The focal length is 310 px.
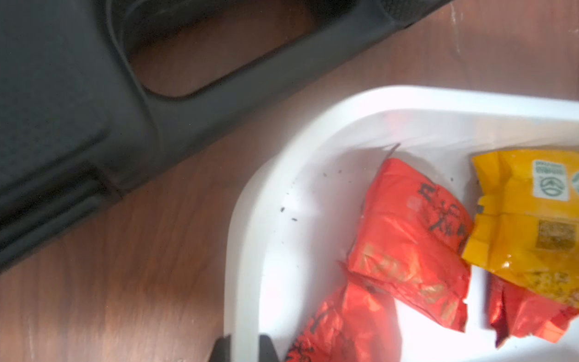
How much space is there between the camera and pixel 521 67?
218mm

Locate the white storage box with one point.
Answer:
(242, 249)

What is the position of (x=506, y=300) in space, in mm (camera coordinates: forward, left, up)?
(183, -112, -58)

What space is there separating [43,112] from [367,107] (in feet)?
0.261

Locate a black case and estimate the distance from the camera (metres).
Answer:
(0, 85), 0.052 metres

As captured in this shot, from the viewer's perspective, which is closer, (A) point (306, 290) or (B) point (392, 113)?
(B) point (392, 113)

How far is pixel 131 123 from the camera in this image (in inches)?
2.53

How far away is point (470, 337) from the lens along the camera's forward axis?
19.0cm

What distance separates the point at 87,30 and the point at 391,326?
5.82 inches

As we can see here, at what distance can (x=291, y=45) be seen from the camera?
100 mm

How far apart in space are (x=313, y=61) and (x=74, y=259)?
112mm

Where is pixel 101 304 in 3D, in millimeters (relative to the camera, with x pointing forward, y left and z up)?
(114, 75, -46)

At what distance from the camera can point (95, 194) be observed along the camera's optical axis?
0.065 metres

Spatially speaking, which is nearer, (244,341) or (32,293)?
(244,341)

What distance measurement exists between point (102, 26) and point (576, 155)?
200 millimetres

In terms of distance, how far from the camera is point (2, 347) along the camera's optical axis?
0.100 meters

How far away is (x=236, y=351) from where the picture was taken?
0.073m

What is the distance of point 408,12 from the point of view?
0.110 meters

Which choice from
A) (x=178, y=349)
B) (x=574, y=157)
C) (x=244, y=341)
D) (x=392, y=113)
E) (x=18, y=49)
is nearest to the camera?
(x=18, y=49)
